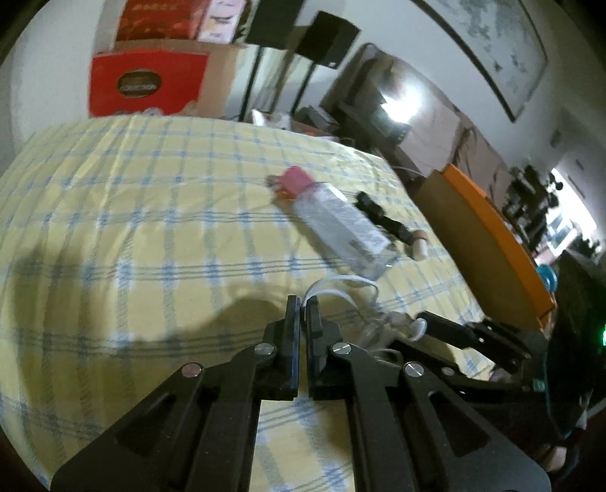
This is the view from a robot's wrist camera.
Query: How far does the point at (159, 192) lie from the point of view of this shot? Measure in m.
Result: About 0.161 m.
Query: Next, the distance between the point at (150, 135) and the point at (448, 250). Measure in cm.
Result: Close to 43.9 cm.
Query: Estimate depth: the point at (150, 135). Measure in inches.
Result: It's about 8.0 in away.
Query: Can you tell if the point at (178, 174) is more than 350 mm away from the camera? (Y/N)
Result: N
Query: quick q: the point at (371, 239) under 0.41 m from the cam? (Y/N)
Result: Y
